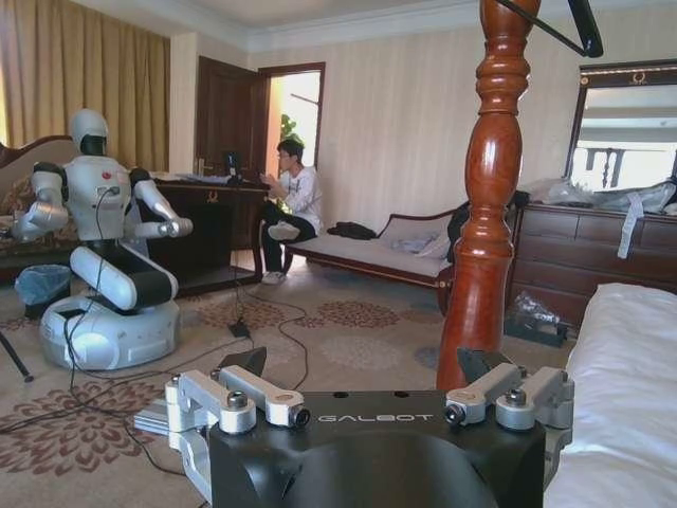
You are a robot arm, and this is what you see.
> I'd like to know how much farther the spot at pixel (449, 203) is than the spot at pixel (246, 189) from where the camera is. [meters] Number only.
0.53
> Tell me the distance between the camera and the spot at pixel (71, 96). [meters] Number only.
3.99
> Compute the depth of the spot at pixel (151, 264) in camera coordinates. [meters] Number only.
1.92
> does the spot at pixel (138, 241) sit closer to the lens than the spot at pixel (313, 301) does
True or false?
True
